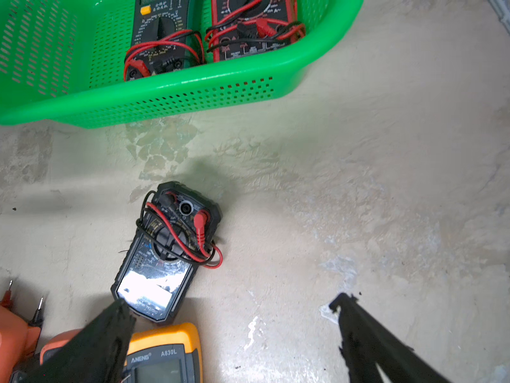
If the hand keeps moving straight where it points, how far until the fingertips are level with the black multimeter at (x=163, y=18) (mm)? 255
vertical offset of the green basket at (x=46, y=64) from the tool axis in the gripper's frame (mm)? up by 99
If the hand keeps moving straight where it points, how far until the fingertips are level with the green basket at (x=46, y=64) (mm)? 261
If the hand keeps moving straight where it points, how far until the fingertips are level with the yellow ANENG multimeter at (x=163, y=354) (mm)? 47
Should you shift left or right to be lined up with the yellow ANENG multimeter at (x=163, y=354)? left
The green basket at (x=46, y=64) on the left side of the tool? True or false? true
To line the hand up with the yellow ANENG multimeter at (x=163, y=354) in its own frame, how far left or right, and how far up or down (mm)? left by 63 and down by 120
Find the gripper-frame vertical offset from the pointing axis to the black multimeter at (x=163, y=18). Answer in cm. up by 14.5
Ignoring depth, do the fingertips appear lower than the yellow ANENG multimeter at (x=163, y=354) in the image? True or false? false
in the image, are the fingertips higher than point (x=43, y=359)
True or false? true
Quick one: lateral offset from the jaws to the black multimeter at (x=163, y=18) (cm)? left by 8.7
